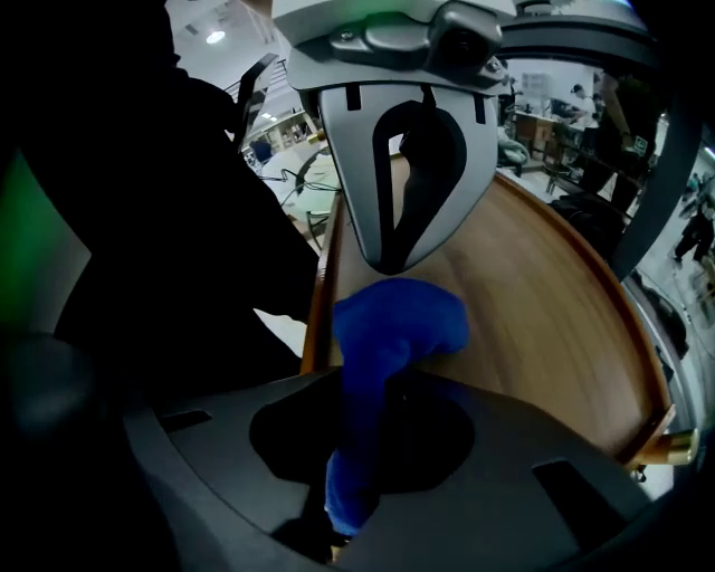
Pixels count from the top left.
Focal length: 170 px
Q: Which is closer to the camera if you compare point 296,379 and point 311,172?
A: point 296,379
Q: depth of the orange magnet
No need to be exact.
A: not in view
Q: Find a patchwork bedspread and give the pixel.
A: not found
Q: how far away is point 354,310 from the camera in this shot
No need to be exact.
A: around 11 centimeters
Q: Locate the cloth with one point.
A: 398,317
